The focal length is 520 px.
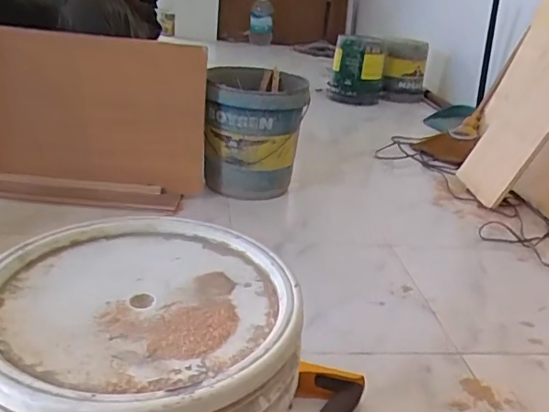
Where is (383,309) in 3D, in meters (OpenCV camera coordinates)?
(0.223, 0.212, 1.067)

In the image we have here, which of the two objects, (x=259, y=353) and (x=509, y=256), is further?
(x=509, y=256)

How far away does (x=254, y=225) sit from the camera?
1339 millimetres

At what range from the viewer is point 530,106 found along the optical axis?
5.114 feet

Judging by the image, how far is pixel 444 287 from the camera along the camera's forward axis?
3.718 ft

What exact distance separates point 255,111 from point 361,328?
0.625 metres

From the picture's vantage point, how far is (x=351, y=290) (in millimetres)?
1091

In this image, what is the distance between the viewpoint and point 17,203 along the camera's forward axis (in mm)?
1233

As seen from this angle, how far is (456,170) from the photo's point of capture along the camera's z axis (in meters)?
1.781

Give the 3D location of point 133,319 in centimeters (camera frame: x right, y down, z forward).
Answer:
(-12.6, 10.2, 46.6)

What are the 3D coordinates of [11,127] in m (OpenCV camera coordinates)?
(-0.698, -0.209, 1.377)

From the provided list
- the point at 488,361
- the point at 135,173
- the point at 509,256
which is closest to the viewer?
the point at 488,361

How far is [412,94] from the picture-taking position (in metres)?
2.631

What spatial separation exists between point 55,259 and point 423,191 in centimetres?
136.6

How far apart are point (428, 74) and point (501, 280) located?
5.814ft

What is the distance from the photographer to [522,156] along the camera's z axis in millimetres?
1525

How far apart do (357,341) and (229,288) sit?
1.648ft

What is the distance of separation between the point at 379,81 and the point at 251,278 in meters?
2.187

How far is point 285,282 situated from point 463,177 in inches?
52.45

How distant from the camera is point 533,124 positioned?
153.5cm

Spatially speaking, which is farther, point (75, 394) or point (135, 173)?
point (135, 173)

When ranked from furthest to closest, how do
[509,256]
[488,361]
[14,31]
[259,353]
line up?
1. [509,256]
2. [14,31]
3. [488,361]
4. [259,353]

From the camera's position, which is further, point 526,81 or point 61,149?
point 526,81
